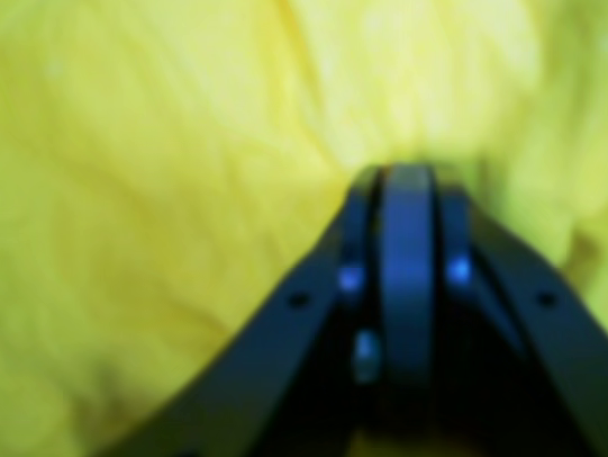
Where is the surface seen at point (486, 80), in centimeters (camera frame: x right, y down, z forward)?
(3.8, -3.1, 12.5)

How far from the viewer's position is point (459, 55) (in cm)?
12.6

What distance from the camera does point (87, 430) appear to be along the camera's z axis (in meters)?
0.127

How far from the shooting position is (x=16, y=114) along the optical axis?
15.1 centimetres

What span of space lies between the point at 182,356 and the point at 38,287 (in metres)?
0.032

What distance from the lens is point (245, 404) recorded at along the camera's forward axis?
0.068 m

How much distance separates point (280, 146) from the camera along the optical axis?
13.5 centimetres

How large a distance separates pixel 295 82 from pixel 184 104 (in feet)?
0.080

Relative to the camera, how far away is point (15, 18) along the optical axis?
0.155 m

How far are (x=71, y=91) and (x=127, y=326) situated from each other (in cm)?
5.5

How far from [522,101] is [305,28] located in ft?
0.158

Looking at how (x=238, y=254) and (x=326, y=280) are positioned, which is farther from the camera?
(x=238, y=254)

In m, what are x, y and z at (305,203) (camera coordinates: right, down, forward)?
(0.001, -0.005, 0.127)

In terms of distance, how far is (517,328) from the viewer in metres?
0.076

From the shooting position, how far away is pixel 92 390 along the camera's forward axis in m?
0.128

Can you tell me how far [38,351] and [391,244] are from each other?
0.079 meters

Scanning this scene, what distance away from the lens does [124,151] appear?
141mm

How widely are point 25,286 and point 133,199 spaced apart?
2.7cm

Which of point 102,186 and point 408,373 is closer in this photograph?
point 408,373

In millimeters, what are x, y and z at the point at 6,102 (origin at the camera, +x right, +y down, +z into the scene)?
(-64, -28, 153)

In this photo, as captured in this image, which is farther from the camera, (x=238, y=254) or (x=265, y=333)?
(x=238, y=254)
